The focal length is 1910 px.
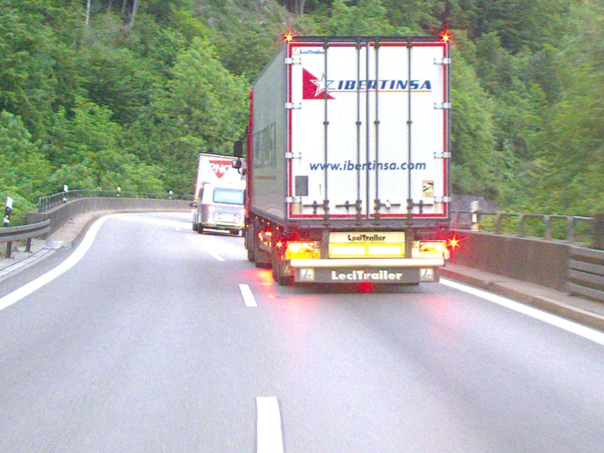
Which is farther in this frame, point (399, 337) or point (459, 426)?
point (399, 337)

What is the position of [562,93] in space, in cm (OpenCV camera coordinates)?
(790, -400, 5778)

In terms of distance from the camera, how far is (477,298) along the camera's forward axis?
93.2 feet

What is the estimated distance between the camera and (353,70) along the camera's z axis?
28.2m

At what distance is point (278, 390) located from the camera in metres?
15.3

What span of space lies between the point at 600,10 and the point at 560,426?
32355 mm

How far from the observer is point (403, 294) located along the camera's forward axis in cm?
2948

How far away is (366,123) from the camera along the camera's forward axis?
92.6 ft

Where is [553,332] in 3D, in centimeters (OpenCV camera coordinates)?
(287, 121, 2186)

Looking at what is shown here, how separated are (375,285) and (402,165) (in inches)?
71.7

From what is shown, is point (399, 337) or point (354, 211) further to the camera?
point (354, 211)

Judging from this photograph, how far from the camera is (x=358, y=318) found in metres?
24.0

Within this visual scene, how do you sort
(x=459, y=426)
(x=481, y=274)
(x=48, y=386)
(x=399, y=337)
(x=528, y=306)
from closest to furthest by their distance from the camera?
(x=459, y=426), (x=48, y=386), (x=399, y=337), (x=528, y=306), (x=481, y=274)

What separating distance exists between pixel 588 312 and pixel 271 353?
5.98 meters

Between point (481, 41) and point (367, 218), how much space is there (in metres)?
3.12

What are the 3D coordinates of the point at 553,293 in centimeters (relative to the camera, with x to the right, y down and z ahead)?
(369, 97, 2799)

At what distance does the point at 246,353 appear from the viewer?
62.2 feet

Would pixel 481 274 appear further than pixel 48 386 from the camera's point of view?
Yes

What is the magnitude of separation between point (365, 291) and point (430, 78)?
3.87 metres

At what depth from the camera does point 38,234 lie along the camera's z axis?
4357 centimetres

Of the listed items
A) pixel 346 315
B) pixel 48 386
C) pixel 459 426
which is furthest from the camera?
pixel 346 315

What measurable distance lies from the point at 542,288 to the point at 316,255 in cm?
360

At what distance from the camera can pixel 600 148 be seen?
184 feet
